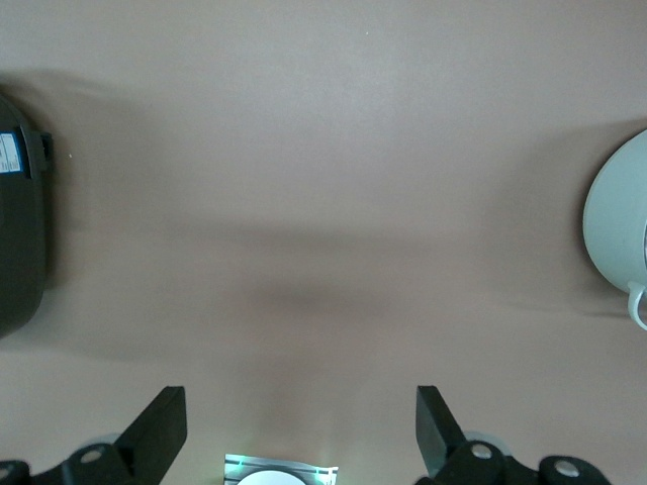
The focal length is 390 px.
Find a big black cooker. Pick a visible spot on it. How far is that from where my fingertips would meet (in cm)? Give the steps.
Where the fingertips would meet: pixel (302, 394), depth ~ 16.4 cm
Big black cooker: pixel (18, 254), depth ~ 50.0 cm
Ahead = object depth - fingertip depth = 50.0 - 16.4 = 33.6 cm
Right of the fingertips ~ -38.7 cm
Down from the fingertips ~ -5.3 cm
Distance = sqrt(ahead**2 + right**2 + down**2) = sqrt(33.6**2 + (-38.7)**2 + (-5.3)**2) = 51.5 cm
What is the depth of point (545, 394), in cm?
63.6
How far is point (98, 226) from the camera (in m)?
0.57
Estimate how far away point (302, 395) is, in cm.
64.7
